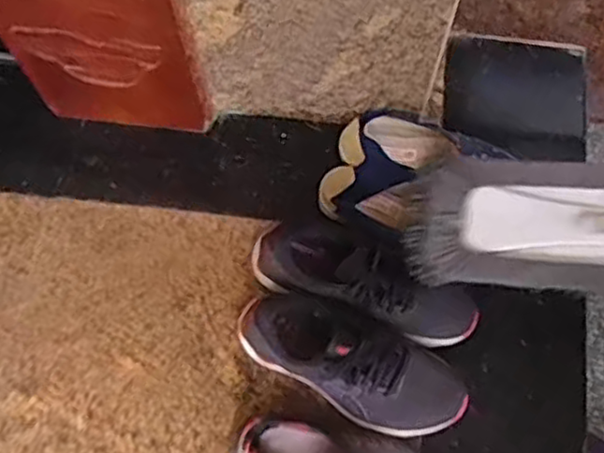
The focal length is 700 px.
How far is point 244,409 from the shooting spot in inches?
32.76

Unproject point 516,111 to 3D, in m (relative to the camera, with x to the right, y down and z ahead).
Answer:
(0.363, -0.194, 1.167)

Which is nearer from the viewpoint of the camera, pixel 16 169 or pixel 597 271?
pixel 597 271

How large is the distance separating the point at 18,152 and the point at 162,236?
0.236 m

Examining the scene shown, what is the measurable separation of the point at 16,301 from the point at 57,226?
4.17 inches

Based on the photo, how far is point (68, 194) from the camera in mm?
929

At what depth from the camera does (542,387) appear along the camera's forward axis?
2.760 ft

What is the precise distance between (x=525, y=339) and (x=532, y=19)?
0.445m

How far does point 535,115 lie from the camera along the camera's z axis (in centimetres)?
117.5

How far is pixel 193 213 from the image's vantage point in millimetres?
917

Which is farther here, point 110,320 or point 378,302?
point 110,320

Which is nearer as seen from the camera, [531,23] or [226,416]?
[226,416]

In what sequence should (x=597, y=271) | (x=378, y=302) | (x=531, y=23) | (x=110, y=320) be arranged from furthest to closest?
1. (x=531, y=23)
2. (x=110, y=320)
3. (x=378, y=302)
4. (x=597, y=271)

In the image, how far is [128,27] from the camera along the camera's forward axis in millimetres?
750

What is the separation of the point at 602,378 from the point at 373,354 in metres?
0.504

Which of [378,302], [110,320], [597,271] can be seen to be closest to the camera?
[597,271]

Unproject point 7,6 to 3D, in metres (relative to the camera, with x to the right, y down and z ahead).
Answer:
(-0.301, -0.226, 0.729)

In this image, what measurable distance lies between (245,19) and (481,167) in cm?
29.9

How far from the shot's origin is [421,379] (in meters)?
0.788

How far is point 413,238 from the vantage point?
0.734m

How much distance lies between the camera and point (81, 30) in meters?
0.761

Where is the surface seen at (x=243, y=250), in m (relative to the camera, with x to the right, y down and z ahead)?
(-0.074, 0.031, 0.900)

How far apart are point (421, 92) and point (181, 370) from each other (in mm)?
456
